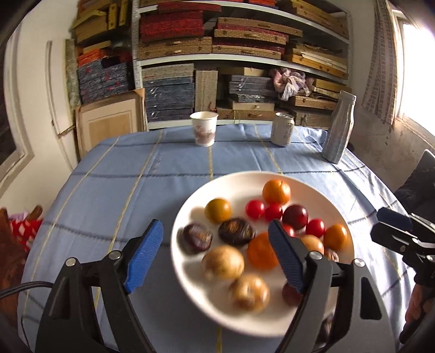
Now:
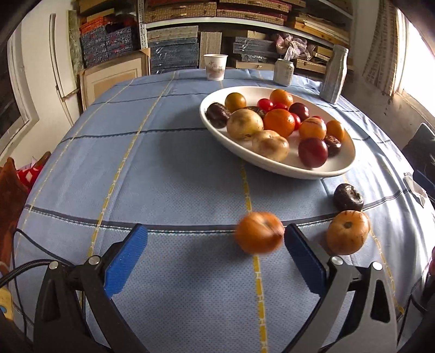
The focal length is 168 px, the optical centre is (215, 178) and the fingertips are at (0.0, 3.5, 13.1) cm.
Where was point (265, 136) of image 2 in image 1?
[242, 291]
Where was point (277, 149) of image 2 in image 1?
[254, 307]
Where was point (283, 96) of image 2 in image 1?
[278, 191]
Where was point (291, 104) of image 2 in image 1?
[287, 205]
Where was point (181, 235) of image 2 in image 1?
out of view
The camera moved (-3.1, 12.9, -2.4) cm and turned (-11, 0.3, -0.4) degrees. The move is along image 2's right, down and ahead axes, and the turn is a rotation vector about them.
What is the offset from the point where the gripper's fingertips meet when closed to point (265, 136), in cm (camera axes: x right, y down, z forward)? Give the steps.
In image 1: (242, 291)
Lens distortion: too large to triangulate
Depth ~ 17.6 cm
Right of the camera ~ 5.6 cm
Down from the camera ~ -4.8 cm
From the fingertips = (right, down, depth) - fingertips = (5.6, -4.8, 17.6) - (0.0, 3.5, 13.1) = (5.6, -8.3, 4.5) cm
Between the fingers? no
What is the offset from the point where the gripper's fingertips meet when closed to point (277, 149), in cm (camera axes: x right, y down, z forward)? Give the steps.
In image 1: (254, 307)
Lens distortion: too large to triangulate
Depth ~ 16.6 cm
Right of the camera ~ 6.6 cm
Down from the camera ~ -3.1 cm
From the fingertips = (right, down, depth) - fingertips = (6.6, -3.1, 16.6) - (0.0, 3.5, 13.1) = (6.6, -6.6, 3.5) cm
Between the fingers? no
